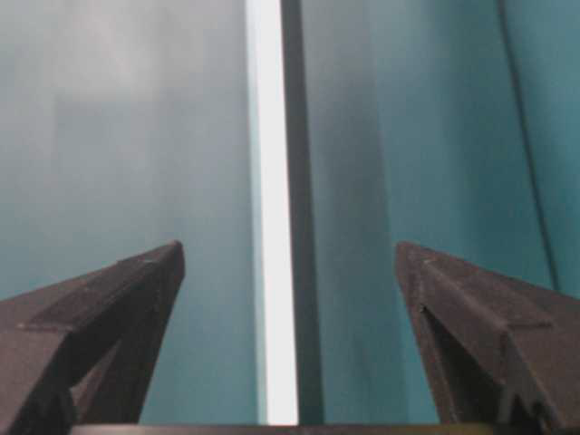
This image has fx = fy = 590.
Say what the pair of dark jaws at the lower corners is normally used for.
Gripping and holding objects
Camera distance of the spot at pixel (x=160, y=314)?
0.135 m
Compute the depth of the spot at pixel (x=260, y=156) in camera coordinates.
0.397 m
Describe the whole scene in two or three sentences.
Two dark gripper fingers reach in from the lower left and lower right corners. Behind them is a blurry teal surface, with a bright white vertical strip and a darker band beside it near the middle. A thin dark line also slants down the right side.
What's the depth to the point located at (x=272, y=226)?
0.384 m
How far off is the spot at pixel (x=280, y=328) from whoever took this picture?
0.366 m
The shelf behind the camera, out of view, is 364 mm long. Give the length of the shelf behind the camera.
364 mm
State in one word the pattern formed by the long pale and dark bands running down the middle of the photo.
Stripes
